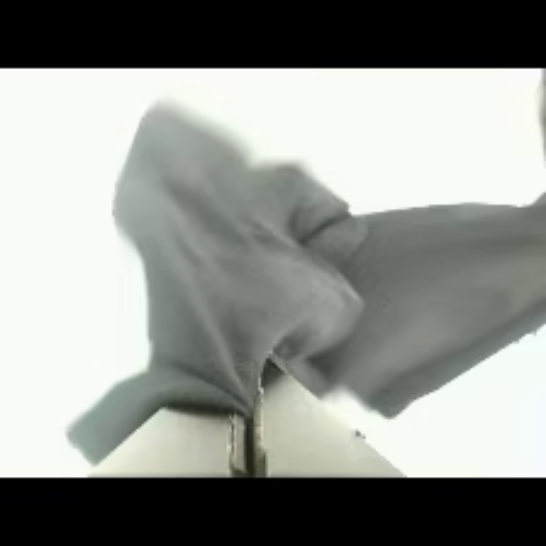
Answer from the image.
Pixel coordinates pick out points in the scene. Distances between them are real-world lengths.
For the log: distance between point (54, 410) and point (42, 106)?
18.1 centimetres
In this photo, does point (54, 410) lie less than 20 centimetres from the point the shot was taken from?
no
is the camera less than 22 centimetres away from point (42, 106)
no
